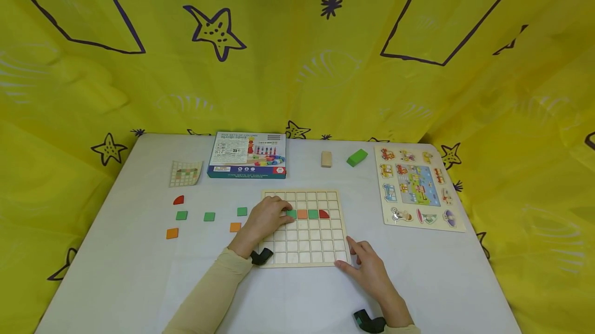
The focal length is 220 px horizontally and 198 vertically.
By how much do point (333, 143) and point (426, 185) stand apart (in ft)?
1.027

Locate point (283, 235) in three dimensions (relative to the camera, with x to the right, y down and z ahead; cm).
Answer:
(-2.6, 19.2, 55.5)

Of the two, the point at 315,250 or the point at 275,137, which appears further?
the point at 275,137

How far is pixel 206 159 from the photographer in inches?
26.30

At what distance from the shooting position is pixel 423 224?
23.11 inches

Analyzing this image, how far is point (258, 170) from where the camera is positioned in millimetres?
632

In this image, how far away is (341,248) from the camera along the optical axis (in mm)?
545

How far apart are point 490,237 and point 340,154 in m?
0.447

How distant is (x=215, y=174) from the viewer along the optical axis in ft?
2.046

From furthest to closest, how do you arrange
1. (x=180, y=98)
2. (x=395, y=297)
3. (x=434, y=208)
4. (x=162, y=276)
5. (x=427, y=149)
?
1. (x=427, y=149)
2. (x=434, y=208)
3. (x=180, y=98)
4. (x=162, y=276)
5. (x=395, y=297)

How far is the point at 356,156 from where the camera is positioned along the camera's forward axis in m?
0.683

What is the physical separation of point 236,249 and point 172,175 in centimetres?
33.3

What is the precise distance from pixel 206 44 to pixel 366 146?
544 millimetres

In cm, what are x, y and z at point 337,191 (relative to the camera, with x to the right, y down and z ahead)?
(12.5, 7.7, 63.3)

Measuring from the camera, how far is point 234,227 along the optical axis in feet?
1.840

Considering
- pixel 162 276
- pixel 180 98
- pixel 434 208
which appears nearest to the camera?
pixel 162 276

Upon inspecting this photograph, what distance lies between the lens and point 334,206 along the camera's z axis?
1.988 ft

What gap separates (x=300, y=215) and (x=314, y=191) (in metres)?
0.088

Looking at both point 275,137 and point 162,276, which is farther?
point 275,137

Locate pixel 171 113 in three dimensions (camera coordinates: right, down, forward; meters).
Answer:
(-0.342, -0.168, 0.614)

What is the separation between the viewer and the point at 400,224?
58.4 cm

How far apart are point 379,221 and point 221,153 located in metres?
0.492

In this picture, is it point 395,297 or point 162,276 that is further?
point 162,276
